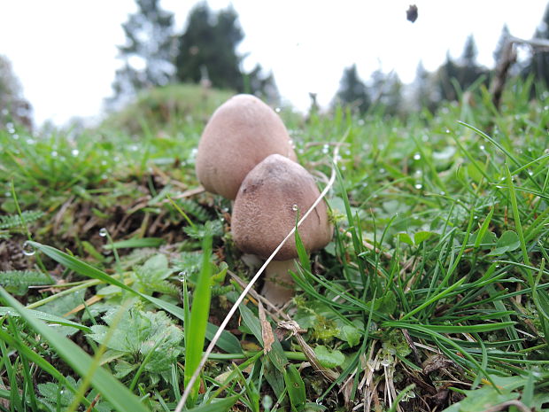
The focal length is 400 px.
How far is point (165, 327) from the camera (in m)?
0.129
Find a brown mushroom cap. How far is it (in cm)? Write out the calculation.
Pixel: (239, 143)
Endpoints: (202, 184), (270, 108)
Size in the image = sqrt((270 - 202)^2 + (184 - 108)^2) = 102 px
Real size: about 4.4 cm
Distance from the camera = focal length * real size / size in the image = 400 * 4.4 / 102 = 17.3 cm
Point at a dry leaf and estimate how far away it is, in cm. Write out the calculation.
Pixel: (266, 330)
Endpoints: (260, 302), (268, 351)
Size in the image = sqrt((268 - 260)^2 + (351 - 302)^2) = 50 px
Real size: about 1.6 cm
Distance from the camera = focal length * real size / size in the image = 400 * 1.6 / 50 = 12.8 cm
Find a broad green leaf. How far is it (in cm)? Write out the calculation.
Pixel: (107, 279)
Endpoints: (29, 242), (233, 341)
Size in the image = sqrt((233 - 29)^2 + (341 - 242)^2) = 227 px
Real size: about 6.2 cm
Distance from the camera = focal length * real size / size in the image = 400 * 6.2 / 227 = 10.9 cm
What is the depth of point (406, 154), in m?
0.232
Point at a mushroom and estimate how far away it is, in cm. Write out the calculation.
Pixel: (277, 220)
Endpoints: (277, 154), (279, 303)
Size in the image = sqrt((279 - 277)^2 + (303 - 154)^2) = 149 px
Real size: about 5.5 cm
Distance from the camera = focal length * real size / size in the image = 400 * 5.5 / 149 = 14.8 cm
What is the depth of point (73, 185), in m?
0.217
